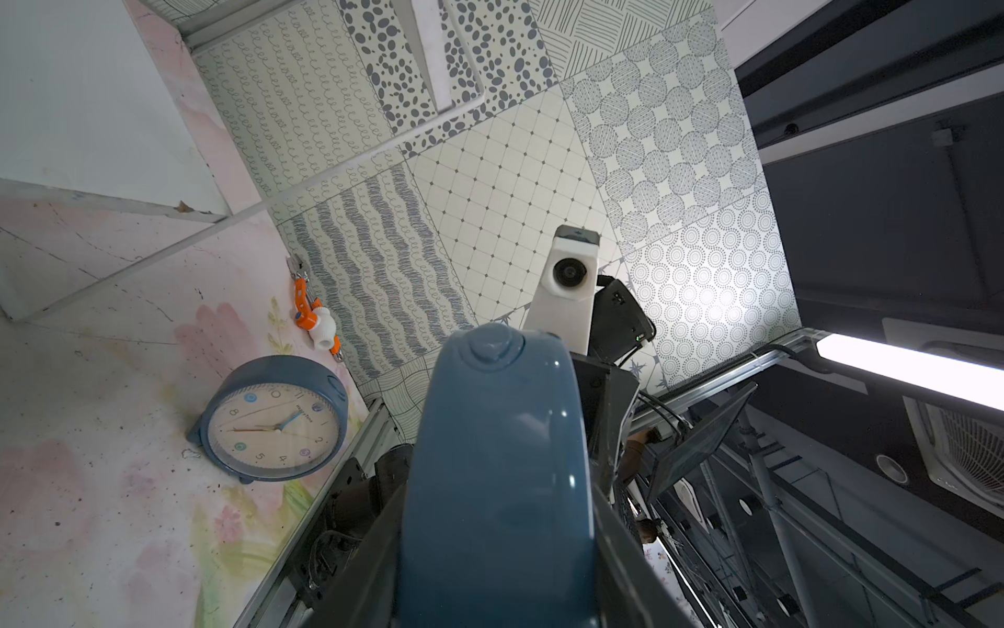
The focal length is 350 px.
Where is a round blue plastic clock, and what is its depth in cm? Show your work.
Location: (270, 426)
Opposite edges: (238, 477), (317, 363)
Apparent size = sqrt((317 - 238)^2 + (477 - 363)^2) = 139 px
Real size: about 13.2 cm
Depth = focal length * real size / apparent size = 350 * 13.2 / 139 = 33.2 cm
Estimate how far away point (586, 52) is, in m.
0.695
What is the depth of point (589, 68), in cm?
69.9
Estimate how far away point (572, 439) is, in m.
0.084
